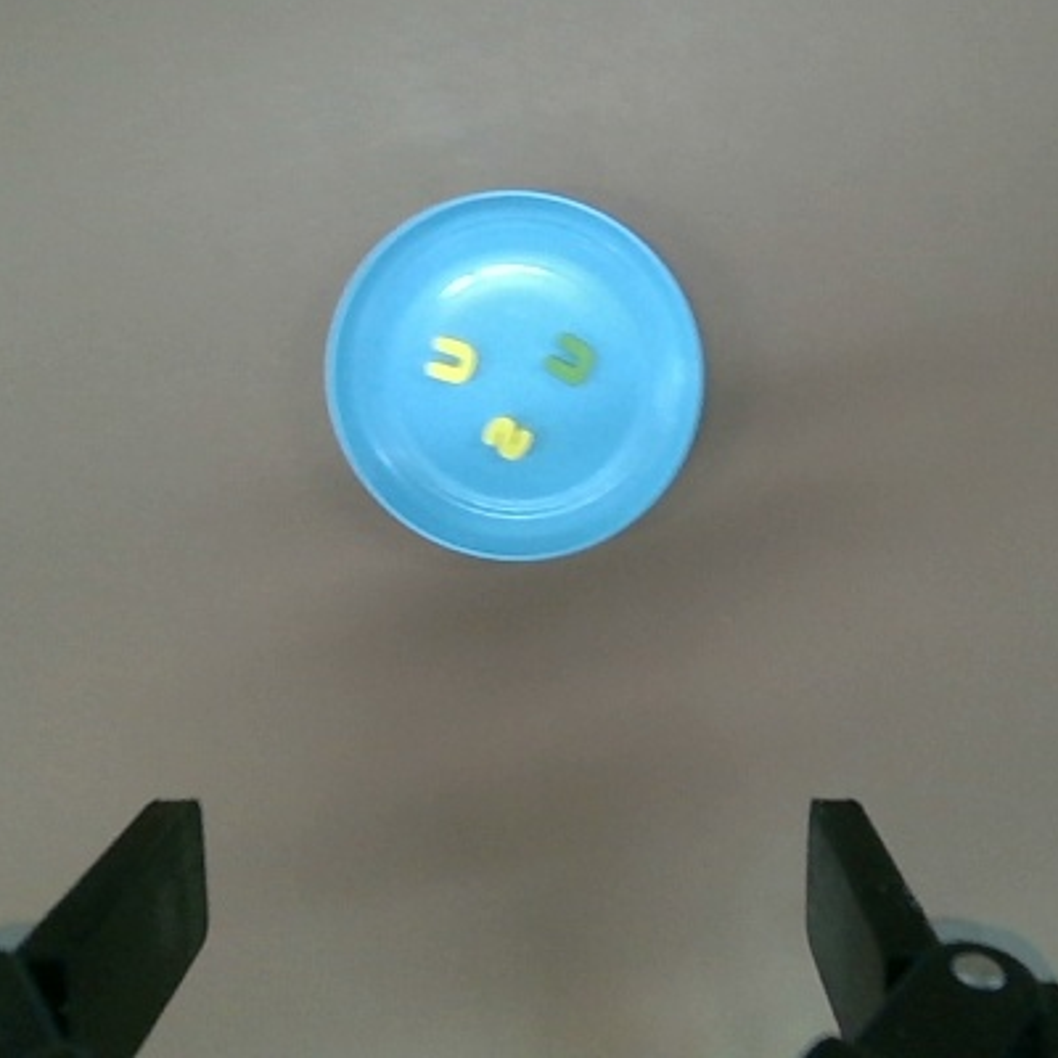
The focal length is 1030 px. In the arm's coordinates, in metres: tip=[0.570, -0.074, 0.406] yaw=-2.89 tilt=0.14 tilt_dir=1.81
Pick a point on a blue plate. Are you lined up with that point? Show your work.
Blue plate: pixel (517, 371)
Where the gripper would land: (556, 381)
Offset right in the picture ≈ -0.021 m
Offset up in the picture ≈ 0.005 m
Picture right, in the arm's axes = (cos(yaw), sin(yaw)) = (cos(-2.89), sin(-2.89)) = (-0.969, -0.249)
Picture up, in the arm's axes = (-sin(yaw), cos(yaw)) = (0.249, -0.969)
Move = offset right × picture right + offset up × picture up = -0.021 × (-0.969, -0.249) + 0.005 × (0.249, -0.969) = (0.022, 0.000) m
New position = tip + move = (0.570, -0.074) + (0.022, 0.000) = (0.592, -0.074) m
Distance to move = √(0.022² + 0.000²) = 0.022 m
Lined up (within 0.02 m)? 0.022 ≥ 0.02, so no
